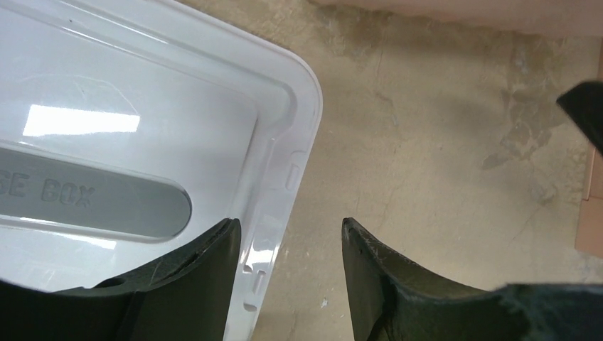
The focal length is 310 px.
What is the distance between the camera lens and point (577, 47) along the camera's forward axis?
0.936 feet

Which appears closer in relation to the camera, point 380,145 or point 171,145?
point 171,145

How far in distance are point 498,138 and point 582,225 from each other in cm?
18.2

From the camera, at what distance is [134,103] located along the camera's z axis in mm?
157

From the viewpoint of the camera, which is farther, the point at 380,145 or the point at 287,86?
the point at 380,145

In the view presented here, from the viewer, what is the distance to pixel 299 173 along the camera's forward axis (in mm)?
204

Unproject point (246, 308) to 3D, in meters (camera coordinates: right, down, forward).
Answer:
(-0.040, 0.090, 0.203)

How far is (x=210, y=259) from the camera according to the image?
100mm

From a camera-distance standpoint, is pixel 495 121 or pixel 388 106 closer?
pixel 388 106

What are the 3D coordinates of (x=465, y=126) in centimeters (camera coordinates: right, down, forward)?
(13.3, -4.0, 25.4)

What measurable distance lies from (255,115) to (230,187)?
0.156 feet

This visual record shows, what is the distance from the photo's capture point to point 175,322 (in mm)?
73

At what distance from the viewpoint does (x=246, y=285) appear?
0.20 meters

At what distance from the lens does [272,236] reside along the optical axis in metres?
0.20

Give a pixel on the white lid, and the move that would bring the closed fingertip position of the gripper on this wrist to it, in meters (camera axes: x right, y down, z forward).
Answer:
[214,99], offset (-0.045, -0.068, 0.028)

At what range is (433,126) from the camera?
242mm

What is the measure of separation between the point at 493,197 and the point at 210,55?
10.70 inches

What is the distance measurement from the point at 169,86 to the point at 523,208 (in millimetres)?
334
